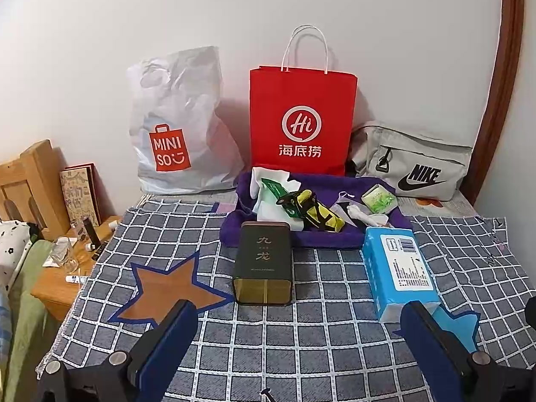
Operator: If the picture loses rows of pixels from its bottom, does the small green packet at pixel (378, 198) outlast the blue tissue pack? Answer in JSON.
Robot: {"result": "yes"}
Operator: Does `assert z(the blue tissue pack) <= z(the grey Nike pouch)` pass, with z the distance along the camera's optical axis? Answer in JSON.
Robot: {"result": "yes"}
Operator: If only a small saucer is free to put one down on, which would fit on it more easily, the dark green tin at pixel (263, 263) or the white Miniso bag at pixel (176, 126)? Answer in JSON.
Robot: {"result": "the dark green tin"}
